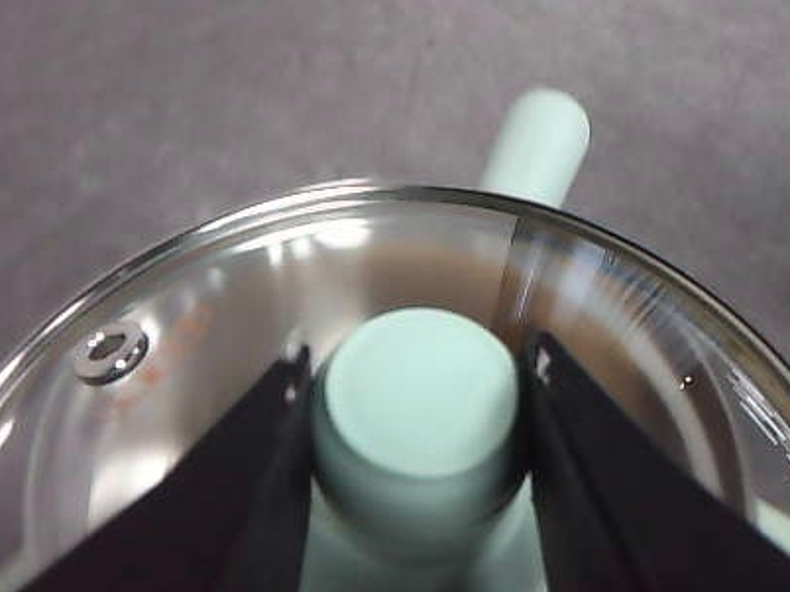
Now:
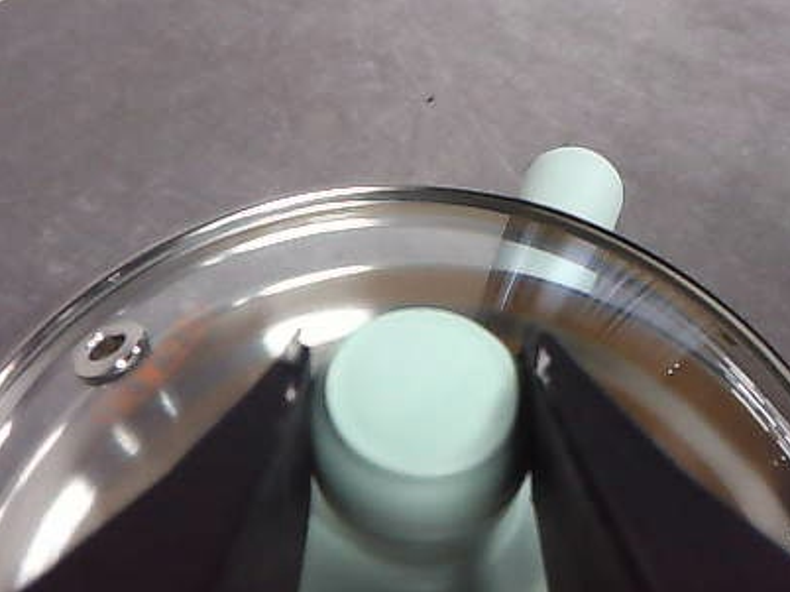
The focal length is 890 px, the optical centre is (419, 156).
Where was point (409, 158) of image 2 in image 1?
[408, 97]
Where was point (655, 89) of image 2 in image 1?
[639, 44]
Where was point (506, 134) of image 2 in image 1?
[498, 79]
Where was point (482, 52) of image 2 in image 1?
[481, 1]
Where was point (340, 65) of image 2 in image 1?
[348, 8]
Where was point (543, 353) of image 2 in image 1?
on the gripper
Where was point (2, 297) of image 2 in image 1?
[39, 205]
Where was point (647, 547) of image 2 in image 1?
on the gripper
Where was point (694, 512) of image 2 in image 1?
on the gripper
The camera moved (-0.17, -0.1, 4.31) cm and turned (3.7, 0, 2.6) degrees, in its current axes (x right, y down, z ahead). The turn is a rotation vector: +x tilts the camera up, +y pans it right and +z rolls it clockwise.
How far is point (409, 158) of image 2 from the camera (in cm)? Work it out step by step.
In image 1: (408, 97)
Lens distortion: small
With the camera's turn undone = (408, 97) rotated by (-3.7, 0, -2.6) degrees = (407, 155)
Parallax in y = 155 - 158 = -3 px, too small to triangulate
Depth by eye: about 46.6 cm
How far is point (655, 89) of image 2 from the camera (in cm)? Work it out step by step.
In image 1: (639, 44)
Lens distortion: small
With the camera's turn undone = (639, 44) rotated by (-3.7, 0, -2.6) degrees = (634, 92)
Parallax in x = 634 - 655 = -21 px
Pixels from centre = 634 - 419 = 215 px
Depth = (focal length * move right - pixels from centre * move ahead) / parallax = (890 * (-0.17) - 215 * 4.31) / (-21) = (-151.3 - 926.65) / (-21) = -1077.95 / (-21) = 51.3 cm
